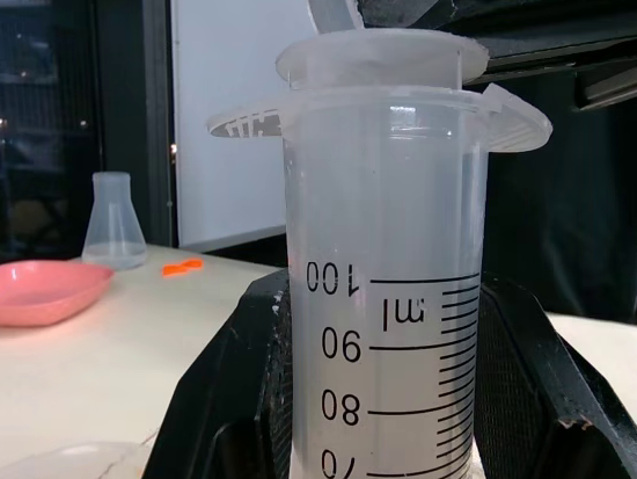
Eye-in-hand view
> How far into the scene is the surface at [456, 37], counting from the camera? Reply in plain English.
The image puts the surface at [456, 37] at a depth of 2.8 in.
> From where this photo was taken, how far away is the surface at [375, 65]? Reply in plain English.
Looking through the camera, the surface at [375, 65] is about 2.8 in away.
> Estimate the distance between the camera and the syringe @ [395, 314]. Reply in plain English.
The distance from the camera to the syringe @ [395, 314] comes out to 2.8 in.
